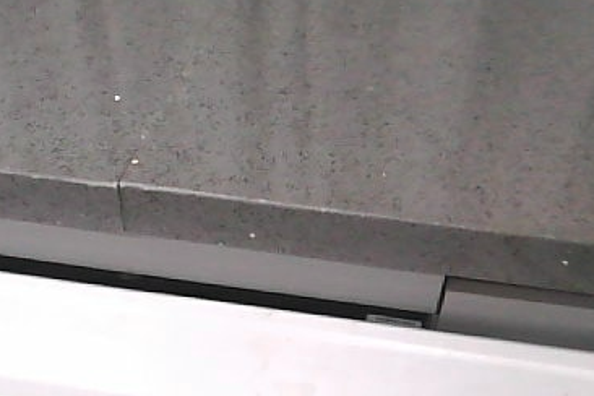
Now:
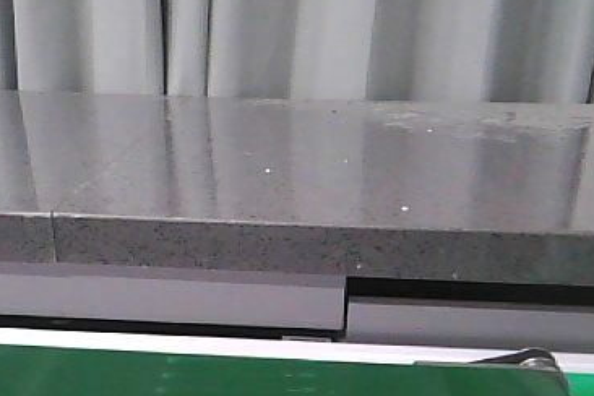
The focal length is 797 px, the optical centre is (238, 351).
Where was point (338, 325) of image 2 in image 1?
[431, 309]
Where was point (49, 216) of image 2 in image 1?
[115, 186]
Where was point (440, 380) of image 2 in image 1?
out of view
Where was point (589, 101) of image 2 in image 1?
out of view
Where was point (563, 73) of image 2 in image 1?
out of view
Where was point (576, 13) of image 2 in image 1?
out of view
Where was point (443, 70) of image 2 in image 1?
out of view
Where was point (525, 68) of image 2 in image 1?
out of view
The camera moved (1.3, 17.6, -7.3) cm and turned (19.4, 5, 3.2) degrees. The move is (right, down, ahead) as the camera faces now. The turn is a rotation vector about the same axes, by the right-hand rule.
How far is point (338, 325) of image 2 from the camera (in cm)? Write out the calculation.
In image 1: (431, 309)
Lens distortion: small
Without the rotation = (431, 309) rotated by (-19.4, -5, -3.2) degrees = (369, 574)
Disparity in y = 574 − 325 = 249 px
Pixels from centre = 574 − 351 = 223 px
Depth = (focal length × move down − pixels from centre × move ahead) ÷ disparity = (797 × 17.6 − 223 × (-7.3)) ÷ 249 = (14027.2 − (-1627.9)) ÷ 249 = 15655.1 ÷ 249 = 62.9 cm
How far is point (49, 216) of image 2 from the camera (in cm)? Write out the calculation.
In image 1: (115, 186)
Lens distortion: small
Without the rotation = (115, 186) rotated by (-19.4, -5, -3.2) degrees = (42, 468)
Disparity in y = 468 − 216 = 252 px
Pixels from centre = 468 − 351 = 117 px
Depth = (focal length × move down − pixels from centre × move ahead) ÷ disparity = (797 × 17.6 − 117 × (-7.3)) ÷ 252 = (14027.2 − (-854.1)) ÷ 252 = 14881.3 ÷ 252 = 59.1 cm
